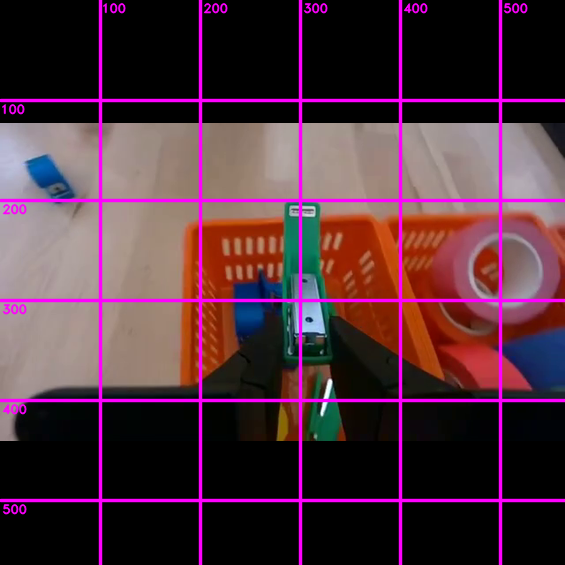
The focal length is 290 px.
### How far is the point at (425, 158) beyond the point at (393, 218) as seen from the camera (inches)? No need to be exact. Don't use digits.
five inches

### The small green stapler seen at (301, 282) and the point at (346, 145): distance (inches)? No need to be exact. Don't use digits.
nine inches

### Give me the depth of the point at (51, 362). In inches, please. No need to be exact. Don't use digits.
seven inches

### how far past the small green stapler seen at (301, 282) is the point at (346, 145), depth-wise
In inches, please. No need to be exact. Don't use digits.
seven inches

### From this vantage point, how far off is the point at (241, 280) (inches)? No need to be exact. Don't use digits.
eight inches

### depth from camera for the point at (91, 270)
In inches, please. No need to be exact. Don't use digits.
eight inches

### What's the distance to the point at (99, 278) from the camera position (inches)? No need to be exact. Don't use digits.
eight inches

